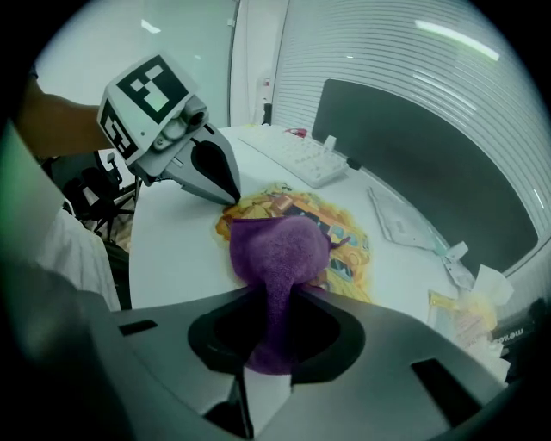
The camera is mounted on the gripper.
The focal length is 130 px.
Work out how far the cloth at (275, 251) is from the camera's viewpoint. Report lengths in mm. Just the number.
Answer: 122
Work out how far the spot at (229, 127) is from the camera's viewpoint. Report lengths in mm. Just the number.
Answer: 524
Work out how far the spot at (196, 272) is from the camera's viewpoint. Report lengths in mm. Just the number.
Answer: 126
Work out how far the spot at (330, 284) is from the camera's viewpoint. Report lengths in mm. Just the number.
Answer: 135
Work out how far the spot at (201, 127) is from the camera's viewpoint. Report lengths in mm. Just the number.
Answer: 130
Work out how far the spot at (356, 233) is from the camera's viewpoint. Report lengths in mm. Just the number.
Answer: 193
